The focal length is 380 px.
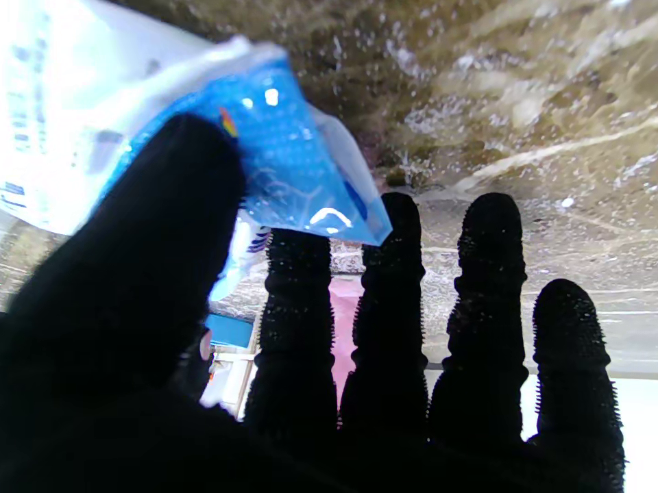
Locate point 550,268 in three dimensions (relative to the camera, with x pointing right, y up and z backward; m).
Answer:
(0.100, -0.010, -0.160)

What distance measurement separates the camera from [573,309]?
0.11m

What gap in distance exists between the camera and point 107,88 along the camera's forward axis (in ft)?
0.29

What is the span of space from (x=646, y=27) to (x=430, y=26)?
3.8 cm

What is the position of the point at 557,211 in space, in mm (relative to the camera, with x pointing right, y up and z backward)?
(77, 12, -119)

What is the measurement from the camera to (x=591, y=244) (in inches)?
5.31

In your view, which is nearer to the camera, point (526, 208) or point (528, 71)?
point (528, 71)

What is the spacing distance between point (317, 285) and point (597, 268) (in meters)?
0.13

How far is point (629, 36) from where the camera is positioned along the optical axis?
0.208 ft

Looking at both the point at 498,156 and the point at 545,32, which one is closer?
the point at 545,32

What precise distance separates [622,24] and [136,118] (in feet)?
0.33

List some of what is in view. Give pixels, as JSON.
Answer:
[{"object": "blue-and-white plastic refill pouch", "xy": [290, 150]}]

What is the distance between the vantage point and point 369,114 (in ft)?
0.31

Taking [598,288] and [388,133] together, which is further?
[598,288]

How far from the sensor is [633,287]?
0.16m

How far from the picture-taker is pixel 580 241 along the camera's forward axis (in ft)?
0.44

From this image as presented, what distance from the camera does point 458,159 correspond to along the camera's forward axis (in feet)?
0.34
